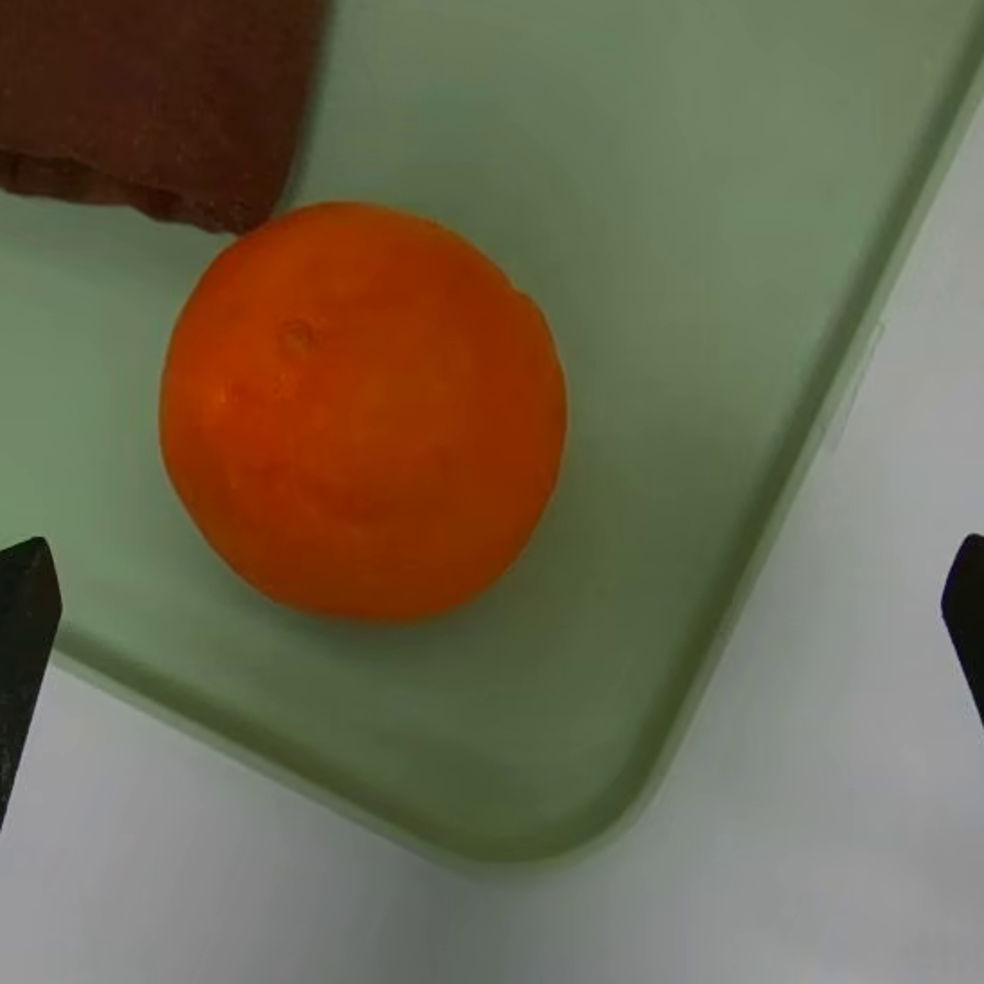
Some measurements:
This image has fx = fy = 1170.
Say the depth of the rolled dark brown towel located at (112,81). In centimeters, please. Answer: 22.5
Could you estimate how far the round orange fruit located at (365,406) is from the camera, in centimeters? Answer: 18.9
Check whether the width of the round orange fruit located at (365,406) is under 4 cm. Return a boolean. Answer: false
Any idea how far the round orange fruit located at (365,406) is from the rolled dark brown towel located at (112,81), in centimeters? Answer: 9.3
